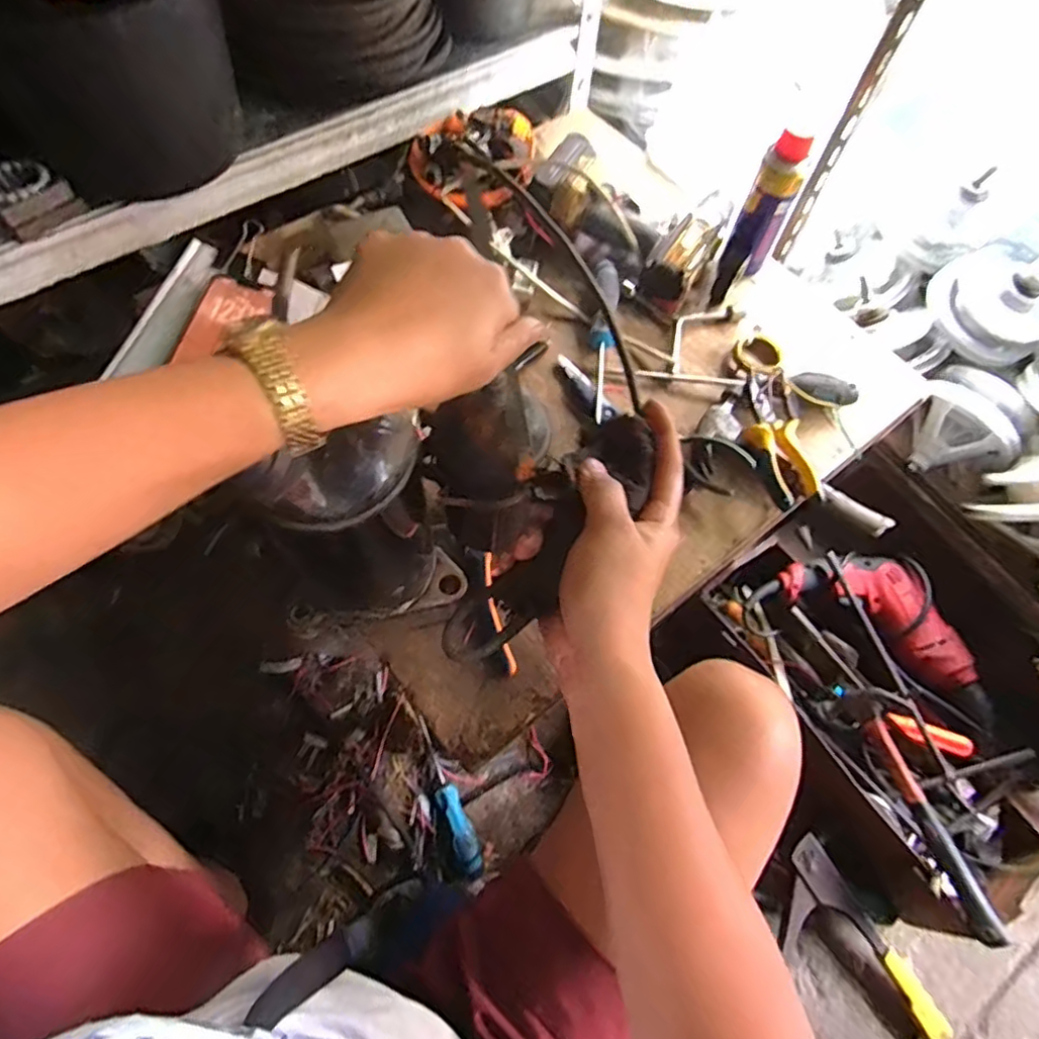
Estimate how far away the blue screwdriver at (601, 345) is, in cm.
69.3
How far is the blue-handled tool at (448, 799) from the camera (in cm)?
79.3
